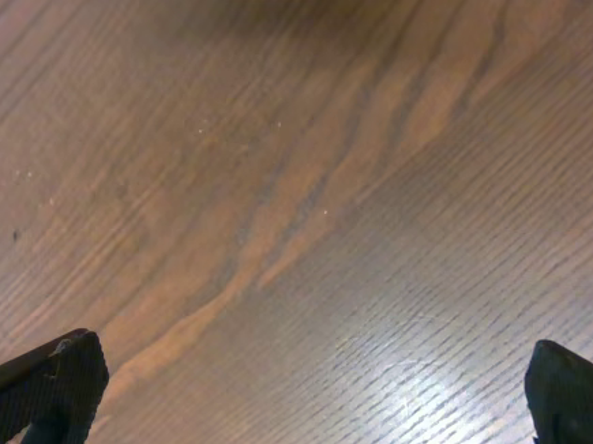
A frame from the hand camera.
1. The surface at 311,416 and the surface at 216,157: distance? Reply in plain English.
The distance of the surface at 311,416 from the surface at 216,157 is about 6.3 in.
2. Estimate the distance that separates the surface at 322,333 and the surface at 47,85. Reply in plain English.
Going straight from the surface at 322,333 to the surface at 47,85 covers 9.0 in.
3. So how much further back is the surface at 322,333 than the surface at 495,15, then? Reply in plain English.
Behind the surface at 495,15, at a greater camera distance, sits the surface at 322,333, by 1.8 in.
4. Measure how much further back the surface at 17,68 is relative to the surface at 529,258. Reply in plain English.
From the viewpoint, the surface at 17,68 is farther than the surface at 529,258 by approximately 2.6 in.
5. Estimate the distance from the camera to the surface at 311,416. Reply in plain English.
From where the picture was taken, the surface at 311,416 is about 10.2 in away.
